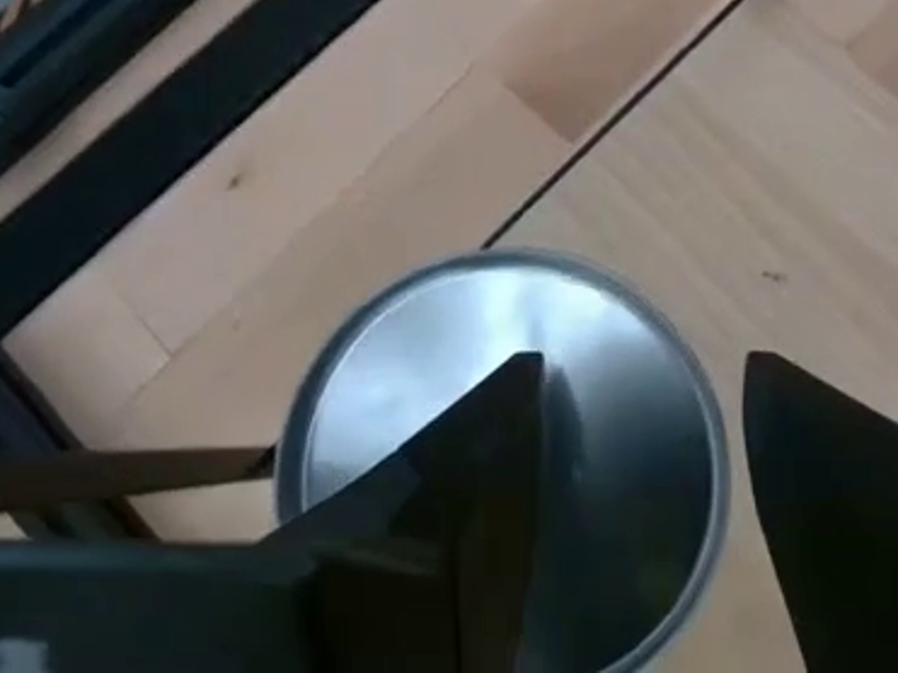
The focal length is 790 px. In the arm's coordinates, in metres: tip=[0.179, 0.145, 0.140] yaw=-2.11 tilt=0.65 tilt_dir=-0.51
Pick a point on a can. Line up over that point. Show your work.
Can: at (403, 395)
Where the gripper would land: (637, 390)
Gap right in the picture ~ -0.036 m
Gap up in the picture ~ 0.000 m
Picture right, in the arm's axes = (cos(yaw), sin(yaw)) = (cos(-2.11), sin(-2.11)) = (-0.513, -0.858)
Picture up, in the arm's axes = (-sin(yaw), cos(yaw)) = (0.858, -0.513)
Move = gap right * picture right + gap up * picture up = -0.036 * (-0.513, -0.858) + 0.000 * (0.858, -0.513) = (0.018, 0.031) m
Goal = tip + move = (0.179, 0.145) + (0.018, 0.031) = (0.197, 0.176) m
Length of the move = sqrt(0.018**2 + 0.031**2) = 0.036 m
Lined up before the move (within 0.02 m)? 0.036 >= 0.02, so no
